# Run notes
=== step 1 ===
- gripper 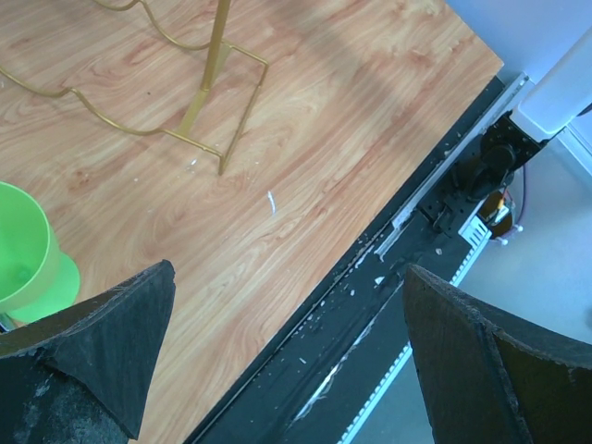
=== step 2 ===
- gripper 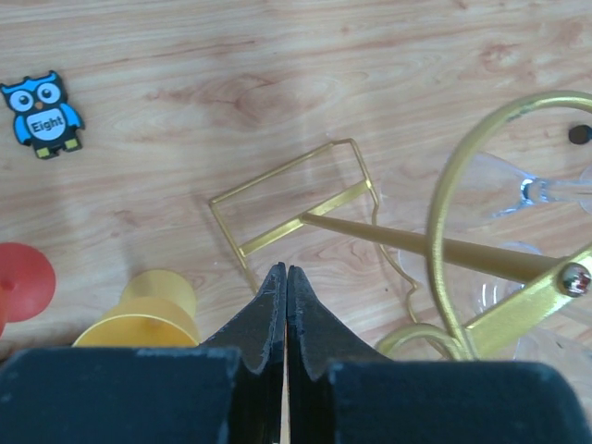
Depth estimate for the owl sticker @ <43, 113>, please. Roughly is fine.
35 centimetres.
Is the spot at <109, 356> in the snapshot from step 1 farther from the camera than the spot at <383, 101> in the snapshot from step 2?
No.
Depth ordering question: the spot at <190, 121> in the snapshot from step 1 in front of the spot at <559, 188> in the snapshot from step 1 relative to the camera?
Yes.
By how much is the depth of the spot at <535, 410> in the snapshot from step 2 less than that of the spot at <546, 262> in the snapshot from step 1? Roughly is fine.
60 centimetres.
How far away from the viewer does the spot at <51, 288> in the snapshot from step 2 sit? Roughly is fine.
38 centimetres.
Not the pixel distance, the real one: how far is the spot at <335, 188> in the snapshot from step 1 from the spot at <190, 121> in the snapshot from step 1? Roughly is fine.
21 centimetres.
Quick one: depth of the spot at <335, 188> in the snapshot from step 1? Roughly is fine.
54 centimetres.
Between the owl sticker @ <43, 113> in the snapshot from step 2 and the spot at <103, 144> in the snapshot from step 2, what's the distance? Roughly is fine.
5 centimetres.
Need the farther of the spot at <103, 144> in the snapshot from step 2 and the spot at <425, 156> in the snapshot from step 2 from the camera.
The spot at <425, 156> in the snapshot from step 2.
